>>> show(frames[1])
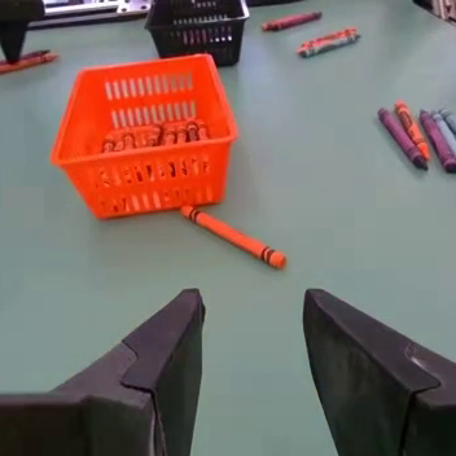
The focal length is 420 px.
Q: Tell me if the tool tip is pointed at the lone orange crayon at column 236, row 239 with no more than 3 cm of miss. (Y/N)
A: N.
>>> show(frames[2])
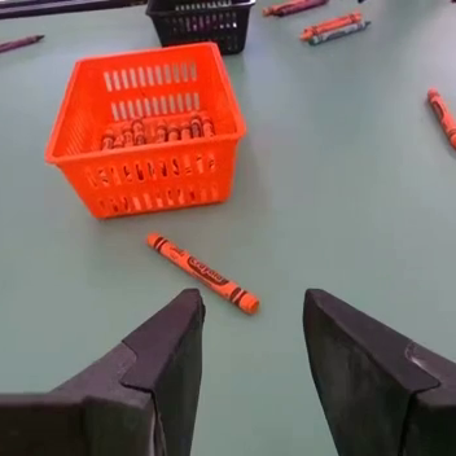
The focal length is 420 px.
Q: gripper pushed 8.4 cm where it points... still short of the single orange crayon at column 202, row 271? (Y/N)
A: Y.
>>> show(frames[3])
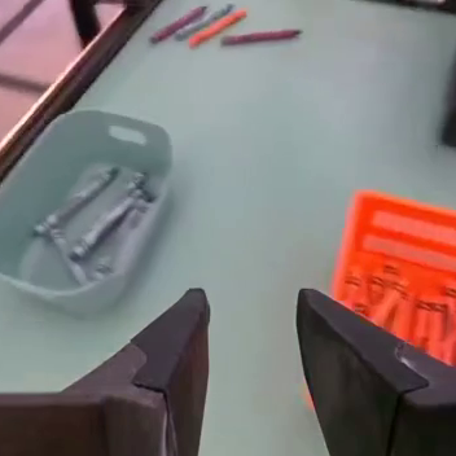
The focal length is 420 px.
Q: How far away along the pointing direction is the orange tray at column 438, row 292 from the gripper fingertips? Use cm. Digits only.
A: 18.6
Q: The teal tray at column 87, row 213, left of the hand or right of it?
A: left
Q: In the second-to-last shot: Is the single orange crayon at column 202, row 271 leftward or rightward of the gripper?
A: left
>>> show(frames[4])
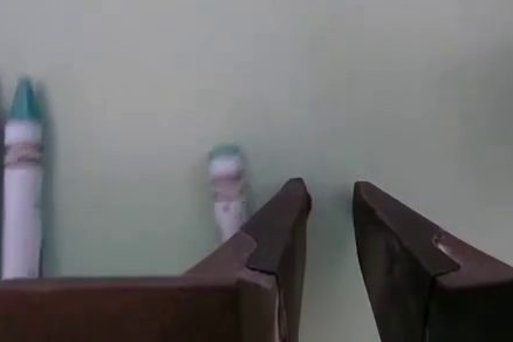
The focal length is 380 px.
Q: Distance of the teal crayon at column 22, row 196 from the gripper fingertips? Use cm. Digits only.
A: 8.5
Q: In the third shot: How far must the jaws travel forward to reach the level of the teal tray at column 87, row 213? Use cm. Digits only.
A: 25.9
